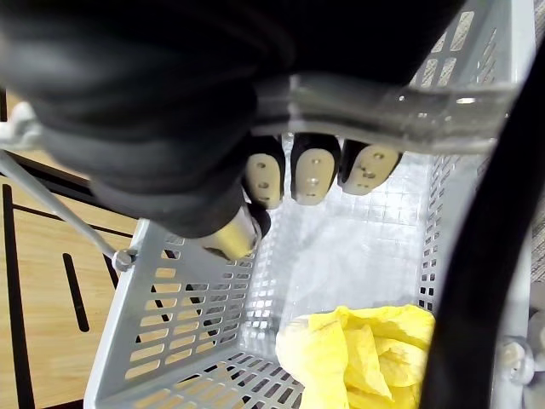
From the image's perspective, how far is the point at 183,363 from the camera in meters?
0.268

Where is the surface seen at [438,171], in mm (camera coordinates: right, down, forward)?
(177, -44, 266)

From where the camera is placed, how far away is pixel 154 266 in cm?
22.9

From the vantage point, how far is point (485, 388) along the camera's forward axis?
99mm

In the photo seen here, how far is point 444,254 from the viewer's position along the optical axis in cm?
22.8

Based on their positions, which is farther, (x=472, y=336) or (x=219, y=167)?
(x=472, y=336)

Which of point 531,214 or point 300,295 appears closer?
point 531,214

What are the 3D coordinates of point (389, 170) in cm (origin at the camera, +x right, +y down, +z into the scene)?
(4.4, -1.5, 9.1)

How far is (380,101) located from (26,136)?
0.361ft

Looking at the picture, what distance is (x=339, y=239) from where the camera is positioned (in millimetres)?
330

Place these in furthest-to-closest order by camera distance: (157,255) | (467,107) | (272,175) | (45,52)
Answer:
(157,255), (272,175), (467,107), (45,52)

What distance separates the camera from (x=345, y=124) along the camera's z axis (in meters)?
0.072

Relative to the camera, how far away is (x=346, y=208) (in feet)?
1.100

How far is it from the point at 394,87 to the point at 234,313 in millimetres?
325

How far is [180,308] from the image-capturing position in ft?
0.859

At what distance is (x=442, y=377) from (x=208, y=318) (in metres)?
0.240

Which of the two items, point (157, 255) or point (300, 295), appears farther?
point (300, 295)

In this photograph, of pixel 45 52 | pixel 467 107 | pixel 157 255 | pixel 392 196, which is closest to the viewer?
pixel 45 52

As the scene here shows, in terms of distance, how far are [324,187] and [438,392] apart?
0.099m

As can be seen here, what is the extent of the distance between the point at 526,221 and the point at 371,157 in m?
0.051

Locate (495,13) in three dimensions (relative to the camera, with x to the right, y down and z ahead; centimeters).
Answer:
(13.7, -12.1, 15.0)

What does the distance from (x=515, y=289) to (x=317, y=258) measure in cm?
23.0

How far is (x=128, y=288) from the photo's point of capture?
21.0 centimetres
